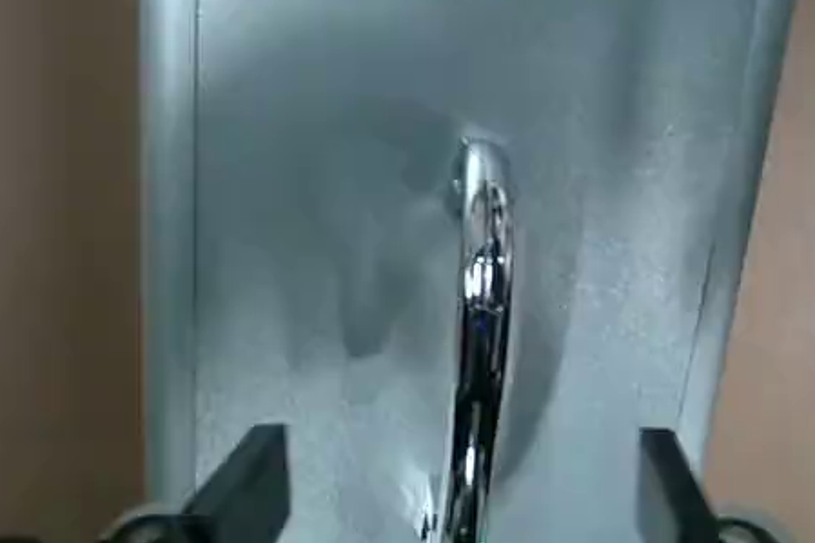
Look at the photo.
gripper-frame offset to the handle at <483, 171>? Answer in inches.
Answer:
0.1 inches right, then 2.4 inches up, then 0.3 inches forward
